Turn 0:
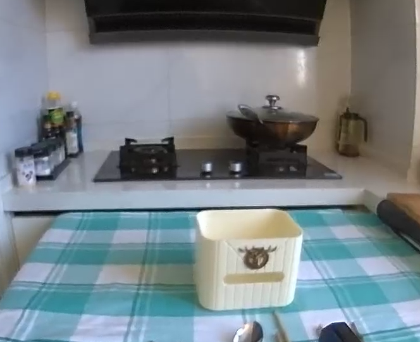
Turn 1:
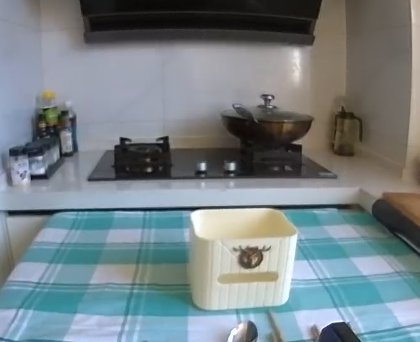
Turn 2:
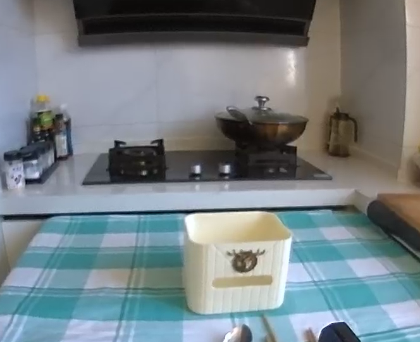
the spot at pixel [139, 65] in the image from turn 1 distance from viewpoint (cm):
149
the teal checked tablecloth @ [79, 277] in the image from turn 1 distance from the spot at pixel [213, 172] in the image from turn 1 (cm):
59
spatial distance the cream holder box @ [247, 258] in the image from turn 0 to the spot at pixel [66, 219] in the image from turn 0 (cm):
57
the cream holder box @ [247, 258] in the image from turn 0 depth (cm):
58
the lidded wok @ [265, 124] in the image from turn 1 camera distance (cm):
120
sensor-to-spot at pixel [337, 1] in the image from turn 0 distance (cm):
152
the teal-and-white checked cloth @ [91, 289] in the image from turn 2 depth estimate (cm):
64
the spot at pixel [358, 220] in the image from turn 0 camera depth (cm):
99
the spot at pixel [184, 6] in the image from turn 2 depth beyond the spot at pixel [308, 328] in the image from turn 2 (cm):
76
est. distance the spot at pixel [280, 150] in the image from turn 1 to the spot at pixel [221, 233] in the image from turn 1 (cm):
67
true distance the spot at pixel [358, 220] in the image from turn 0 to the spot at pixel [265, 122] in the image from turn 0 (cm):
41
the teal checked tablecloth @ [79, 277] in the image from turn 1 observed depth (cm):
67
